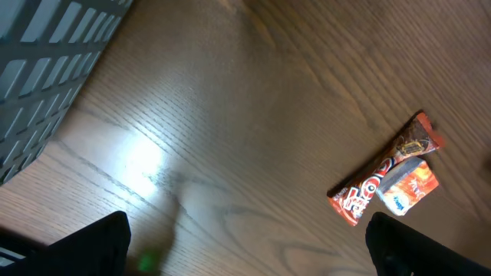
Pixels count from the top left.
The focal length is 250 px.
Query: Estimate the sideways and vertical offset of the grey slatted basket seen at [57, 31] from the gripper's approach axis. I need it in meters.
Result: The gripper should go 0.10 meters left and 0.07 meters up.
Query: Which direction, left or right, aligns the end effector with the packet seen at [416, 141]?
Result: The packet seen at [416, 141]? right.
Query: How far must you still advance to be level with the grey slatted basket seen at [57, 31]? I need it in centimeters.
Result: 8 centimeters along the approach axis.
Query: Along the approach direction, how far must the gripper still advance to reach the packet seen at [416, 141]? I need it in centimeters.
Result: Approximately 22 centimeters.
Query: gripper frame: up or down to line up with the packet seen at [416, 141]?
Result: For pointing at the packet seen at [416, 141], the required vertical shift in the gripper's frame is down.
